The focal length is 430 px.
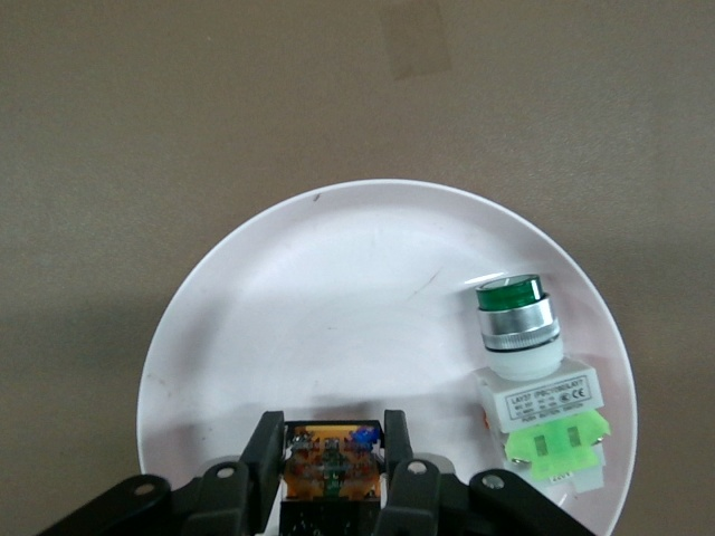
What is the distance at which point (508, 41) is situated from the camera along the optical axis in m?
0.171

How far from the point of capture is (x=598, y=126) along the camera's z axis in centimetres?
17.1

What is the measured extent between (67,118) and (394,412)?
174 mm

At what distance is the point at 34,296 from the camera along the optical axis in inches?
6.92

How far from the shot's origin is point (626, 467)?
15.7cm

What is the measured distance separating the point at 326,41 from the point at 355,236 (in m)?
0.079

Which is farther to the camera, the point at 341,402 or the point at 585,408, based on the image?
the point at 341,402

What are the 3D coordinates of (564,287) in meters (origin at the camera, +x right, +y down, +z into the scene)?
(0.077, 0.006, 0.163)

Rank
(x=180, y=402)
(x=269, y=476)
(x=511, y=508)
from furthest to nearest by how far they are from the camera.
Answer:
(x=180, y=402)
(x=269, y=476)
(x=511, y=508)

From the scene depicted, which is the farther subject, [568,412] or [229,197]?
[229,197]

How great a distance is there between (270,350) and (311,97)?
102 mm

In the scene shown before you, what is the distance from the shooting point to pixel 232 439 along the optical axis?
0.173m

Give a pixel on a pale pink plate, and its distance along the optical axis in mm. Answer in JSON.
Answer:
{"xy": [335, 278], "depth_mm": 170}

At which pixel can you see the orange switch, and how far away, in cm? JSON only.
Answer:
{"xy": [331, 460], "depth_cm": 14.4}

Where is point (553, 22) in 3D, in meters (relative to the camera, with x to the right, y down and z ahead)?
(0.076, -0.099, 0.170)

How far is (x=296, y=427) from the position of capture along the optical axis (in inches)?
5.80

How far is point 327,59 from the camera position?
171 millimetres

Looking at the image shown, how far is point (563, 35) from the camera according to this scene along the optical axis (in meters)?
0.170

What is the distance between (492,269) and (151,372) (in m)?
0.134
